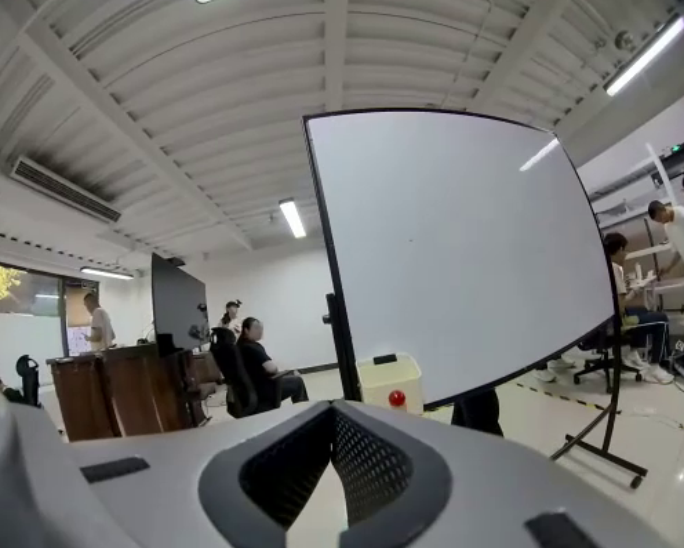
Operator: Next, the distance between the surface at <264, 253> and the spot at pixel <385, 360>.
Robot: Straight line: 3.93 metres.
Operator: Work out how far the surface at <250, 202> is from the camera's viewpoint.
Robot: I'd estimate 2.90 metres.
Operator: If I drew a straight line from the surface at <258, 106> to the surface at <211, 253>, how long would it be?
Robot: Looks like 3.23 metres.
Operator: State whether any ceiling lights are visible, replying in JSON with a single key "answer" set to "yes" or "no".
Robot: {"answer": "yes"}
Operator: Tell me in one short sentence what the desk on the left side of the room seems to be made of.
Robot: It seems to be made of dark reddish-brown wood.
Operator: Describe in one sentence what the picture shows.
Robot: A wide-angle view of a bright indoor workspace shows a large whiteboard on a wheeled stand, with several people, a dark screen and a wooden desk around it, and part of a grey and black device in the foreground.
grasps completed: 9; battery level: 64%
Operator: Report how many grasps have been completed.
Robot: 9 grasps
